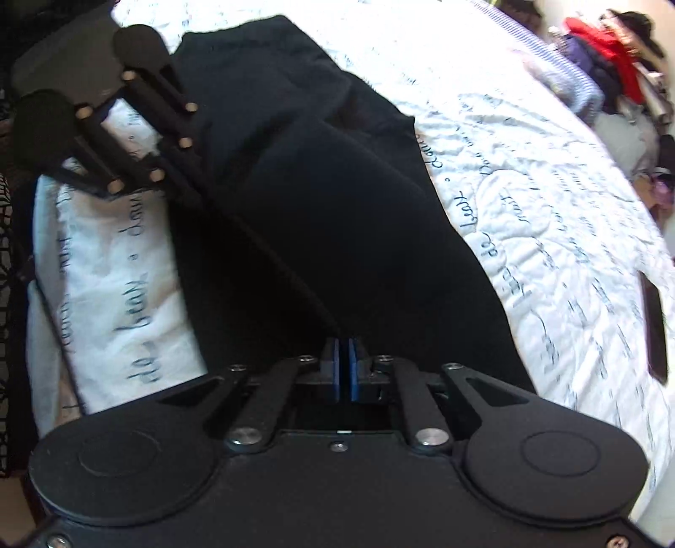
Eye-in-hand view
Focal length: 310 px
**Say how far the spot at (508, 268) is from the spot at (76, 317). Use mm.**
334 millimetres

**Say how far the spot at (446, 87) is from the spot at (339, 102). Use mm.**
206 millimetres

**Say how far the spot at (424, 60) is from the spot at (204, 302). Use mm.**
482 millimetres

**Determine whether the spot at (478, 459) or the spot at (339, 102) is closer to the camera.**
the spot at (478, 459)

